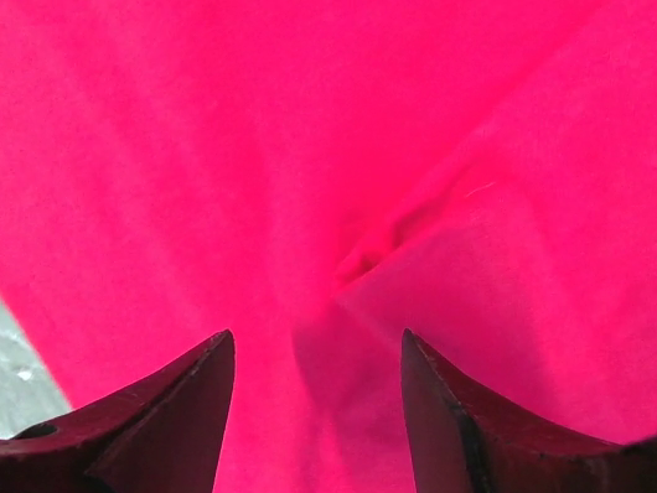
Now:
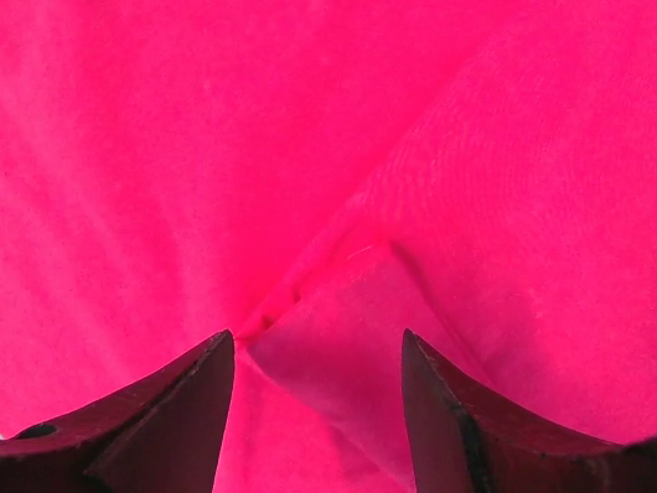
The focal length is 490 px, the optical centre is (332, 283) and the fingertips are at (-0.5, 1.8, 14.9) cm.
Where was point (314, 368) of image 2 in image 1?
[415, 318]
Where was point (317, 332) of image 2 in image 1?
[423, 278]
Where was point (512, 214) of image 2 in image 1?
[654, 158]
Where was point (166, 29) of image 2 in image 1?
out of view
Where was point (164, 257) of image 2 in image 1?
[254, 186]
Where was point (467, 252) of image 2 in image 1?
[600, 196]
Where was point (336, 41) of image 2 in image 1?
out of view
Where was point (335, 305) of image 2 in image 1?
[446, 248]
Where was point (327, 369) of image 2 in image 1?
[429, 320]
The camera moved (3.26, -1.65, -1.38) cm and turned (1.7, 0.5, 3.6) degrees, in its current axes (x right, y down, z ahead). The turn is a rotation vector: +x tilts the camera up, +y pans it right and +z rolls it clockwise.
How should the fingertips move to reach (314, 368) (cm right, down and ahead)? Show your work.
Match in image 1: (415, 318)
Lens distortion: small
Without the rotation = (415, 318) rotated by (-1.7, -0.5, -3.6) degrees = (413, 327)
Parallax in x = 413 − 314 = 99 px
Pixels from centre = 413 − 332 = 81 px
Depth = (focal length × move right − pixels from centre × move ahead) ÷ parallax = (490 × 3.26 − 81 × (-1.38)) ÷ 99 = (1597.4 − (-111.78)) ÷ 99 = 1709.18 ÷ 99 = 17.3 cm
Right of the camera = (x − centre x) × depth ÷ focal length = (314 − 332) × 17.3 ÷ 490 = -0.6 cm
Down from the camera = (y − centre y) × depth ÷ focal length = (368 − 283) × 17.3 ÷ 490 = 3.0 cm
Offset = (right, down, depth) − fingertips = (-0.6, 3.0, 17.3) − (-0.5, 1.8, 14.9) = (-0.1, 1.2, 2.4) cm
Between the fingers? no
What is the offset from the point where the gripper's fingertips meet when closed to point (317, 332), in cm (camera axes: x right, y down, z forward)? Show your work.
Match in image 1: (423, 278)
Lens distortion: small
Without the rotation = (423, 278) rotated by (-1.7, -0.5, -3.6) degrees = (419, 287)
Parallax in x = 419 − 317 = 102 px
Pixels from centre = 419 − 332 = 87 px
Depth = (focal length × move right − pixels from centre × move ahead) ÷ parallax = (490 × 3.26 − 87 × (-1.38)) ÷ 102 = (1597.4 − (-120.06)) ÷ 102 = 1717.46 ÷ 102 = 16.8 cm
Right of the camera = (x − centre x) × depth ÷ focal length = (317 − 332) × 16.8 ÷ 490 = -0.5 cm
Down from the camera = (y − centre y) × depth ÷ focal length = (332 − 283) × 16.8 ÷ 490 = 1.7 cm
Offset = (right, down, depth) − fingertips = (-0.5, 1.7, 16.8) − (-0.5, 1.8, 14.9) = (0.0, -0.1, 1.9) cm
Between the fingers? maybe
